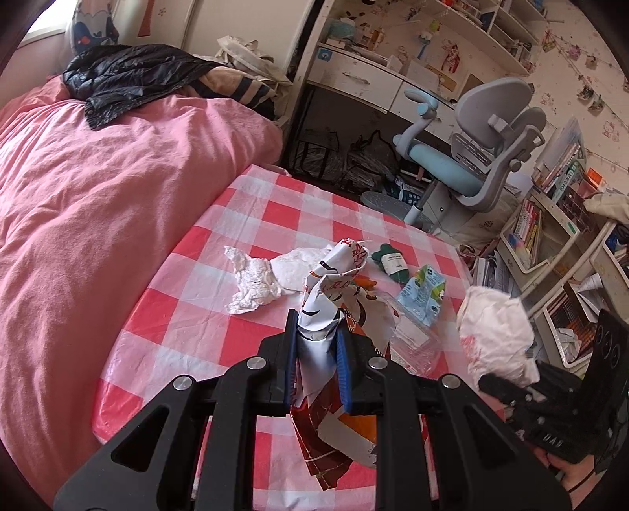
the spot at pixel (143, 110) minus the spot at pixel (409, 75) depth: -74.4 centimetres
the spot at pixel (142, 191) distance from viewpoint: 24.0 centimetres
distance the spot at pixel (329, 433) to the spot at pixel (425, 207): 134.3 centimetres
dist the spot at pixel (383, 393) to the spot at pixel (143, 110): 59.1 centimetres
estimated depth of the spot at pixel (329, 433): 9.2 centimetres
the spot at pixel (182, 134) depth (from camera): 34.7 centimetres
